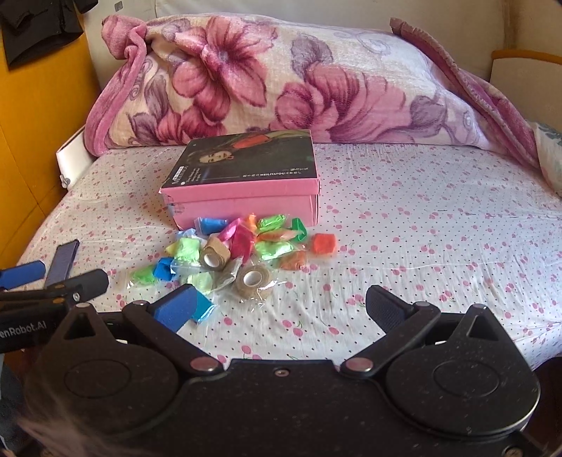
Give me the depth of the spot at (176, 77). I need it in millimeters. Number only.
682
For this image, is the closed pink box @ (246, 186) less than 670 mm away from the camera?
yep
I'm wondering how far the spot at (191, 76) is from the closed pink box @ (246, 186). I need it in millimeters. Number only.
511
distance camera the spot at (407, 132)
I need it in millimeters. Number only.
661
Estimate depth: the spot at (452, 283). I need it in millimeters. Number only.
357
